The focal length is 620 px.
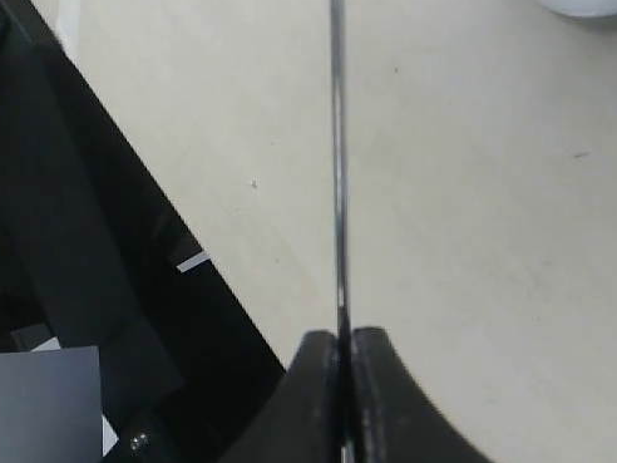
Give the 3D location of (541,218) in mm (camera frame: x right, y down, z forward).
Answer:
(82, -4, 216)

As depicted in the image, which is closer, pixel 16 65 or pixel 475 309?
pixel 475 309

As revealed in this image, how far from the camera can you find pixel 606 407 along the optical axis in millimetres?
211

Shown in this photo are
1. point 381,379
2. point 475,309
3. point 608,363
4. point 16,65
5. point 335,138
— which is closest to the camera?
point 381,379

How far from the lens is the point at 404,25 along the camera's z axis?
0.238 meters

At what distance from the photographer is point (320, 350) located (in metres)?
0.106

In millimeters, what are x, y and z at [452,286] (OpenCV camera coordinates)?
(56, 22, 239)

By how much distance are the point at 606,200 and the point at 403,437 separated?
15.6 cm

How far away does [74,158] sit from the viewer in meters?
0.391

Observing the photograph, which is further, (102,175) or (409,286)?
(102,175)

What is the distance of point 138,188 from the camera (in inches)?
16.87

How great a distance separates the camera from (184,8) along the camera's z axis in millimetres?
309

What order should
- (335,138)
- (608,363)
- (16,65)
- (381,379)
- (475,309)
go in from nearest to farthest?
(381,379)
(608,363)
(475,309)
(335,138)
(16,65)

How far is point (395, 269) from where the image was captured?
25.4 centimetres

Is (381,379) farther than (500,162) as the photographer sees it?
No

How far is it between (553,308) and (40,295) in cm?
40.7

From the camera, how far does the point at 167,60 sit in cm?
32.1

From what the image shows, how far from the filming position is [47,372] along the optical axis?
354 millimetres

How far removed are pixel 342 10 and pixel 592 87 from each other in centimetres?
10.6

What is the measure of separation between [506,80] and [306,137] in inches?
3.62

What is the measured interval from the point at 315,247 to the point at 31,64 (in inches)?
8.47

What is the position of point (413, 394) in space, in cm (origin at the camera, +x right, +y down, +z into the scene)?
(1.5, 2.3, 9.0)
